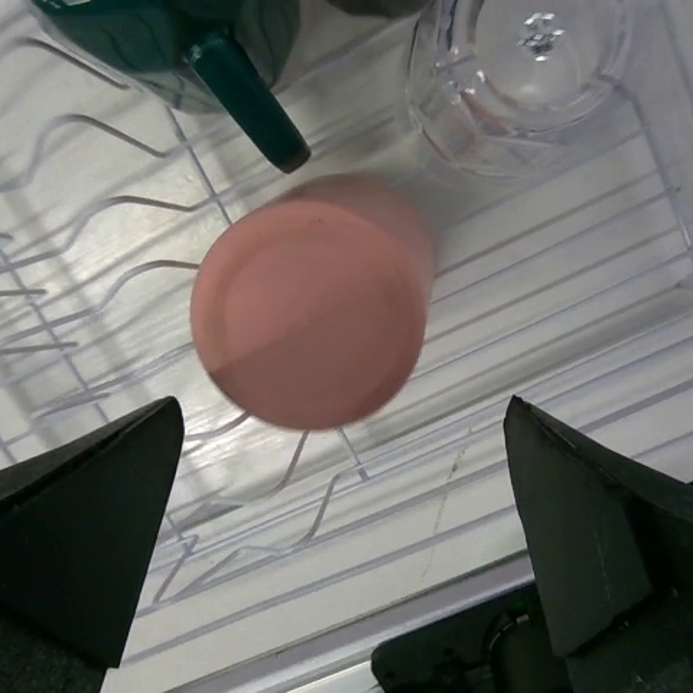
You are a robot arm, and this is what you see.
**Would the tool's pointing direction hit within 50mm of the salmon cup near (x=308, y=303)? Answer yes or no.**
Yes

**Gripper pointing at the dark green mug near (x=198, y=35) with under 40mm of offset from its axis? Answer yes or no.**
No

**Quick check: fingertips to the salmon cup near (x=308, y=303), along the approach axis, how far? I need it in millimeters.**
17mm

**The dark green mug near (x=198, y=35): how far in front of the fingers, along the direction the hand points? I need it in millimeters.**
97mm

